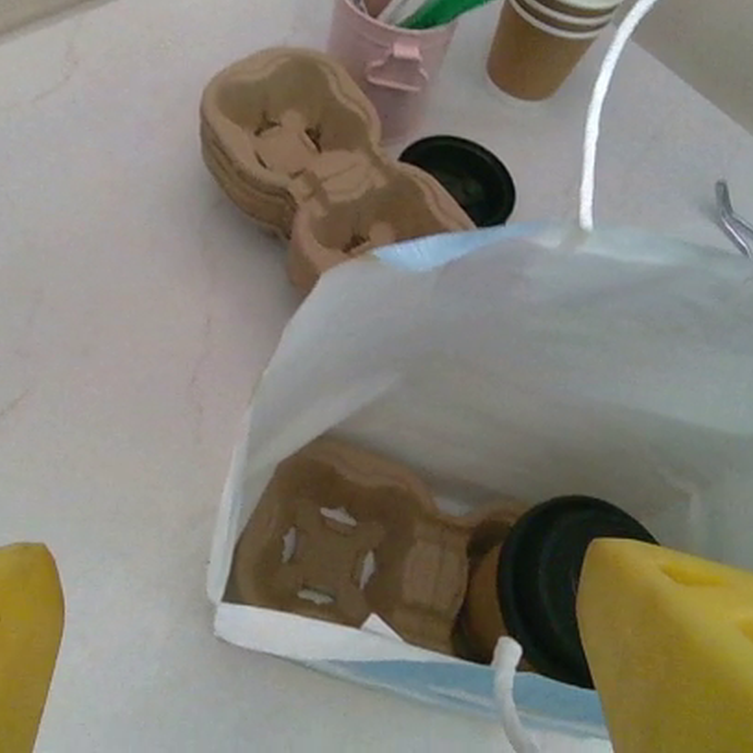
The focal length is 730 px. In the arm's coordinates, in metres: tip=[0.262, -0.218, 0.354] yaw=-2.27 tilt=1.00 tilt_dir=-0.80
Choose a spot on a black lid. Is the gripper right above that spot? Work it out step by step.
Black lid: at (541, 554)
Spot straight below the gripper: (230, 709)
Gap right in the picture ≈ 0.131 m
Gap up in the picture ≈ 0.054 m
Picture right, in the arm's axes = (cos(yaw), sin(yaw)) = (cos(-2.27), sin(-2.27)) = (-0.644, -0.765)
Picture up, in the arm's axes = (-sin(yaw), cos(yaw)) = (0.765, -0.644)
Move = gap right · picture right + gap up · picture up = 0.131 · (-0.644, -0.765) + 0.054 · (0.765, -0.644) = (-0.043, -0.135) m
Target = tip + move = (0.262, -0.218) + (-0.043, -0.135) = (0.219, -0.353) m
Length of the move = √((-0.043)² + (-0.135)²) = 0.142 m
Lined up (within 0.02 m)? 0.142 ≥ 0.02, so no
